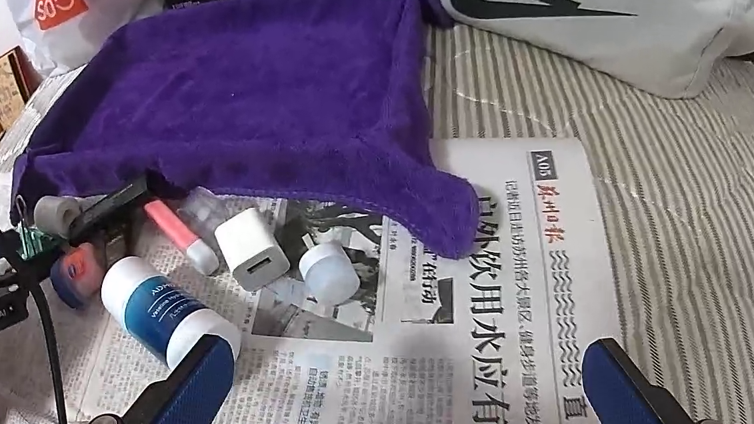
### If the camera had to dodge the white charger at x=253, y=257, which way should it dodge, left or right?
right

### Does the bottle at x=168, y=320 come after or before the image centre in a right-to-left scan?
after

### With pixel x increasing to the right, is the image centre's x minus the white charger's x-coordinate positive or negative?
positive

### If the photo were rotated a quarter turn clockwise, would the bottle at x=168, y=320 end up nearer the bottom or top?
top

